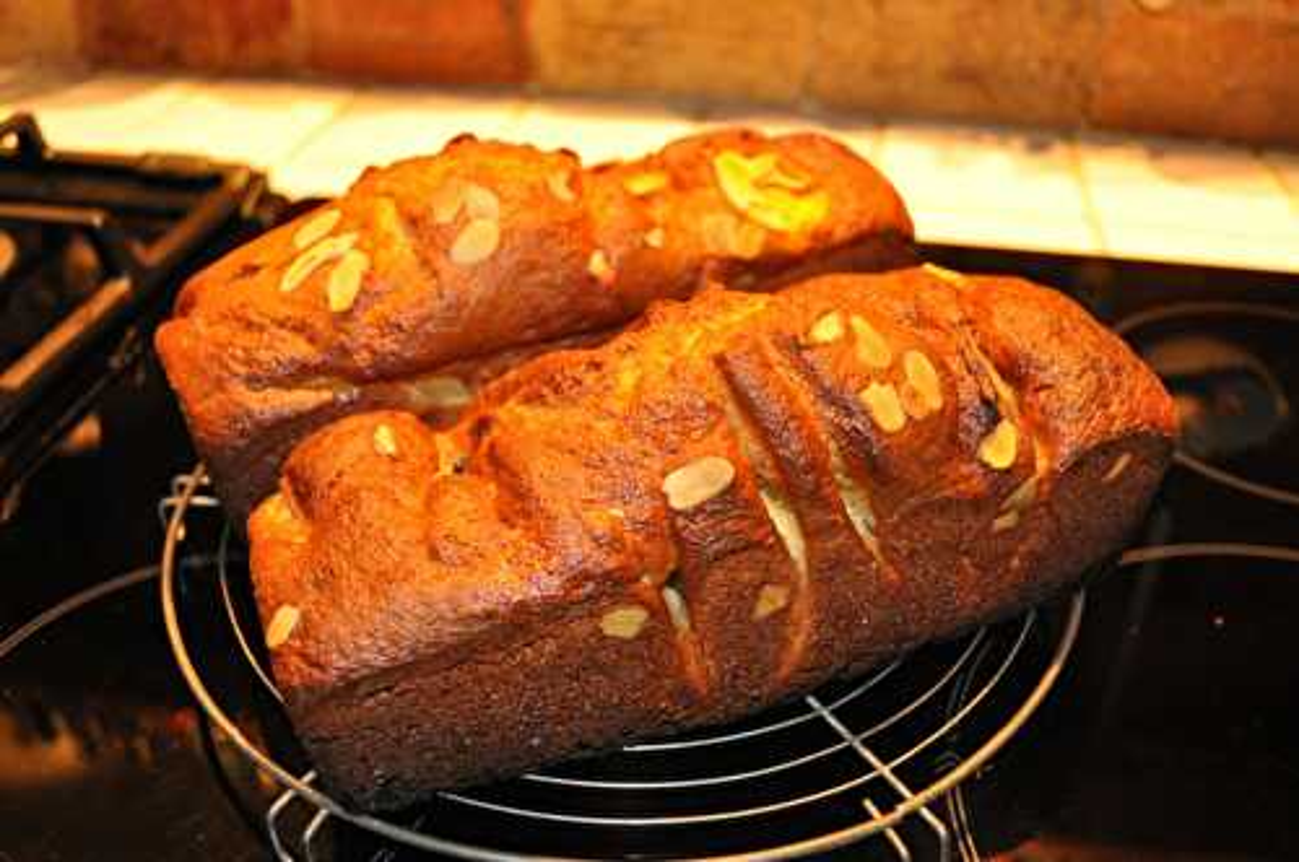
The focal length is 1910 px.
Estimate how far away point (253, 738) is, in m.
0.500
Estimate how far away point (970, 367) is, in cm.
49.4
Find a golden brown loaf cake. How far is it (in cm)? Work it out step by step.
Pixel: (694, 517)
Opposite edges: (274, 650), (1154, 377)
Size in pixels = sqrt((1154 - 274)**2 + (650 - 377)**2) = 921 px
Real size ~ 23.0 cm
Depth = focal length * real size / size in pixels = 1910 * 23.0 / 921 = 47.7 cm
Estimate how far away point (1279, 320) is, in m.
0.660
